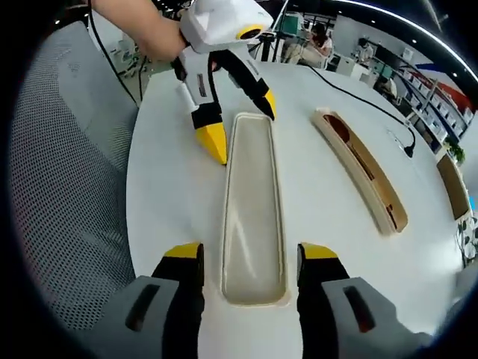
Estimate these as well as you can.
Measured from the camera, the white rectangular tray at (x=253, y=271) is 11.3 centimeters away.
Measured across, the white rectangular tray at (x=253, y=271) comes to 5.4 centimeters.
